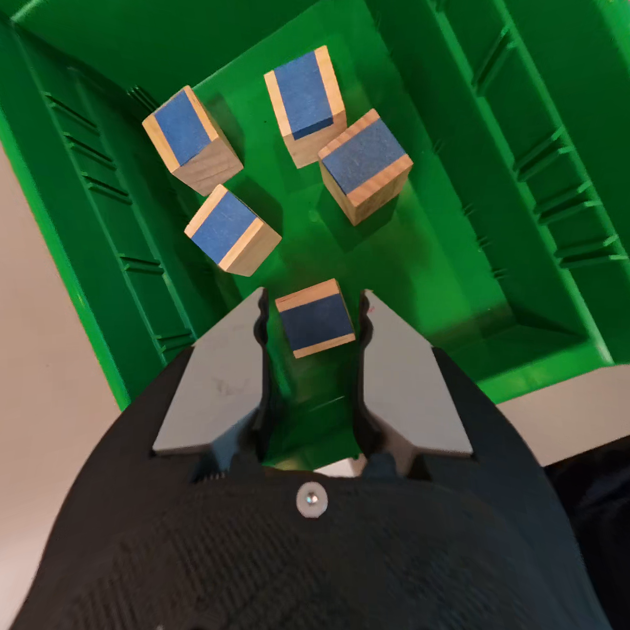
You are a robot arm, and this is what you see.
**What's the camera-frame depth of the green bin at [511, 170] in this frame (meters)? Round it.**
0.13 meters

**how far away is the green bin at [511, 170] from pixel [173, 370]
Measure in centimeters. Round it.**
17 centimeters

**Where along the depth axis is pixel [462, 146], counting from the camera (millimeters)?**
154 millimeters

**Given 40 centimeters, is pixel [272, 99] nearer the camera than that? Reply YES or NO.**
YES

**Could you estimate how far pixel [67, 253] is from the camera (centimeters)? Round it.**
11 centimeters

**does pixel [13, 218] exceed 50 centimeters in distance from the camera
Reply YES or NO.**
NO

